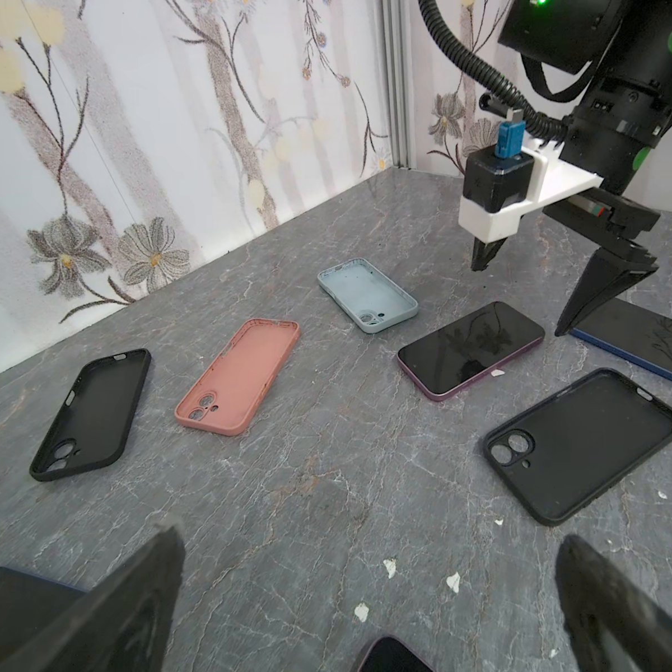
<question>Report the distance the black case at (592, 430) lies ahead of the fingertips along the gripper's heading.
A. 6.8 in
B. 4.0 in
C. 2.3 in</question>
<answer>A</answer>
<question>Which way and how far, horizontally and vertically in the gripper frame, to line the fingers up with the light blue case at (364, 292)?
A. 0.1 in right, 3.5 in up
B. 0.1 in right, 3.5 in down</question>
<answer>B</answer>
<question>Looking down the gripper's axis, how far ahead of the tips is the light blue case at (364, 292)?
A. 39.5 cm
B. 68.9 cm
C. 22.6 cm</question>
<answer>A</answer>
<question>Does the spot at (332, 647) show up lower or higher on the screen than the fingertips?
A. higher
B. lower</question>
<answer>B</answer>
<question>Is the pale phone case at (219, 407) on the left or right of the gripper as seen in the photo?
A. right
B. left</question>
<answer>B</answer>
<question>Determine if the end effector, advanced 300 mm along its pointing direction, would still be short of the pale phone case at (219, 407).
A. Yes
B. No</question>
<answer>B</answer>
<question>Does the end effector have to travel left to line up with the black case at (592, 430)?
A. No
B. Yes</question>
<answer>A</answer>
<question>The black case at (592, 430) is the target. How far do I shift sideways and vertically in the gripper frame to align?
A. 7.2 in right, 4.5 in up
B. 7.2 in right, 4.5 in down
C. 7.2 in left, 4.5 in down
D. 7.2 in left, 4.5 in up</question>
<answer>B</answer>
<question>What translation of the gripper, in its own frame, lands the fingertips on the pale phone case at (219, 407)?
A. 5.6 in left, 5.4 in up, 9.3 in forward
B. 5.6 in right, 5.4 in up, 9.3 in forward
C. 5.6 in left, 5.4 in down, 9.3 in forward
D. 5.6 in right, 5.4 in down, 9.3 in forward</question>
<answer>C</answer>
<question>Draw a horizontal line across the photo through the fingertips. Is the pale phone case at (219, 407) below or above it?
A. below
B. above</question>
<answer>B</answer>
